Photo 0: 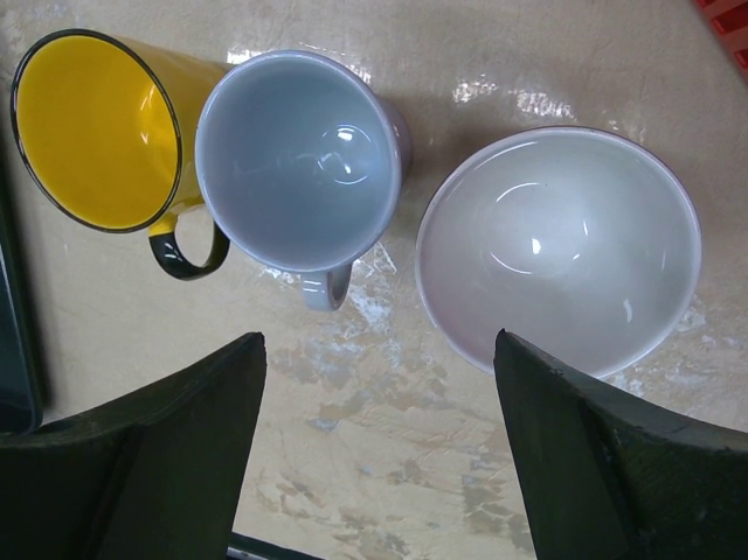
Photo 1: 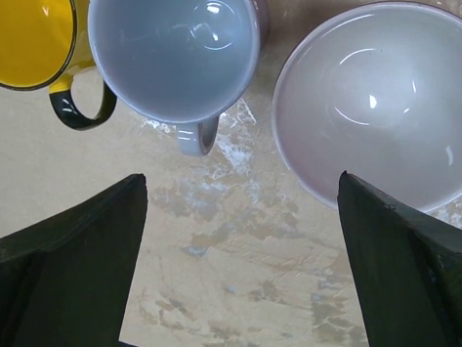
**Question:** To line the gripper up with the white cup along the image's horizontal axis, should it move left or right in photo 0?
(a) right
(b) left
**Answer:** a

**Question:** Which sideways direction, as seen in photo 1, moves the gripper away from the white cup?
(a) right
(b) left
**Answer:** b

